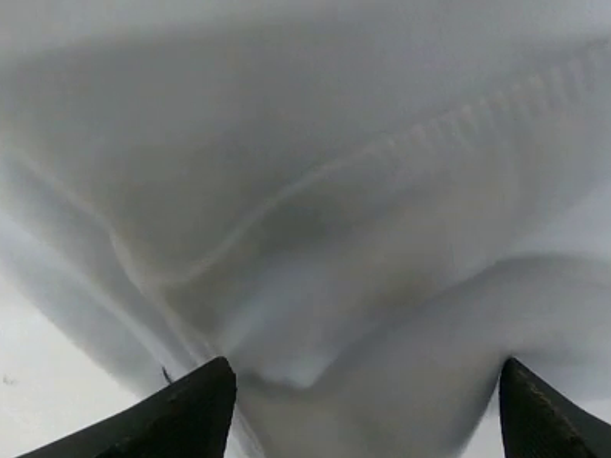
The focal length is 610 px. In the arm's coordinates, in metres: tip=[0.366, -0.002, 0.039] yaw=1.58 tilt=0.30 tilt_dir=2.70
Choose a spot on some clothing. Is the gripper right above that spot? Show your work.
Clothing: at (403, 153)
Spot straight below the gripper: (359, 341)
Error right in the image ~ 0.011 m
Error up in the image ~ 0.047 m
Image right, in the arm's axes = (cos(yaw), sin(yaw)) = (cos(1.58), sin(1.58)) = (-0.009, 1.000)
Image up, in the arm's axes = (-sin(yaw), cos(yaw)) = (-1.000, -0.009)
Move = error right * image right + error up * image up = 0.011 * (-0.009, 1.000) + 0.047 * (-1.000, -0.009) = (-0.047, 0.011) m
Target = tip + move = (0.366, -0.002) + (-0.047, 0.011) = (0.319, 0.009) m
Distance to move = sqrt((-0.047)**2 + 0.011**2) = 0.048 m
Lined up (within 0.02 m)? 0.048 >= 0.02, so no
